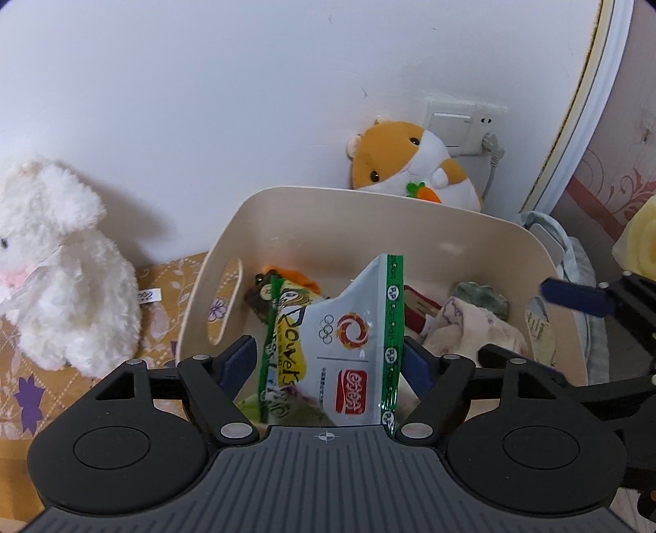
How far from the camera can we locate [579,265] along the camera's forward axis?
1.451 feet

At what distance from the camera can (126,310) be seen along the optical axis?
266 millimetres

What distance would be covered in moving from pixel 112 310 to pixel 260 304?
0.509ft

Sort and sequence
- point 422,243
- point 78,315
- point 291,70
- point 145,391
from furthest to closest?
point 422,243
point 291,70
point 78,315
point 145,391

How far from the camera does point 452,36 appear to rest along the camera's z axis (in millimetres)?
257

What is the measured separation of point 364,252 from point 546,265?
19.5 centimetres

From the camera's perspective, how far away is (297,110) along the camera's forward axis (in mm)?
285

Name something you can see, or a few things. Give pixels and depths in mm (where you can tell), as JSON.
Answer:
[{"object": "white plush rabbit", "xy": [61, 270]}, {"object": "orange hamster plush", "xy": [410, 163], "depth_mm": 291}, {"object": "cream plastic bin", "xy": [328, 213], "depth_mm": 292}, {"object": "patterned orange cloth", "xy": [24, 386]}]

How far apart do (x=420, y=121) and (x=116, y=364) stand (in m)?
0.447

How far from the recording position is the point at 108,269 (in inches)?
9.76

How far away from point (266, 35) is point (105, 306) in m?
0.297

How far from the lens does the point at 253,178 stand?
1.088 feet

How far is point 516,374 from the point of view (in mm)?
78

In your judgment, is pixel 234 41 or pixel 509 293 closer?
pixel 234 41

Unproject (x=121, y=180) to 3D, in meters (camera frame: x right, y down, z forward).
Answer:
(-0.218, -0.097, 0.259)

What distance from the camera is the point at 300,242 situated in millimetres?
318

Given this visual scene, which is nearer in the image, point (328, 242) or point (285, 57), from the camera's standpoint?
point (285, 57)

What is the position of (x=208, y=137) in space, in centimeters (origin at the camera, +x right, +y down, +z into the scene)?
(-12.1, -13.5, 27.1)
